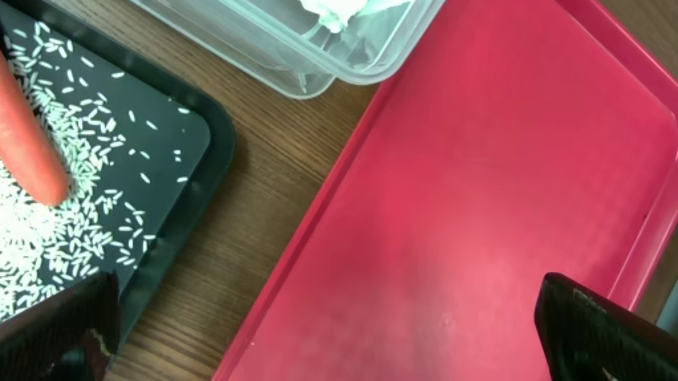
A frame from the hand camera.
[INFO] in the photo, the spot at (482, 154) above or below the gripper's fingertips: above
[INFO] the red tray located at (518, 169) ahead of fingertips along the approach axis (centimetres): 21.5
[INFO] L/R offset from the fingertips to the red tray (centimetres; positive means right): 14.3
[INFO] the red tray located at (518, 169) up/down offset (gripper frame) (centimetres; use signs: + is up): -8.9
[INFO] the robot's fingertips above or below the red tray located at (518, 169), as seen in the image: below
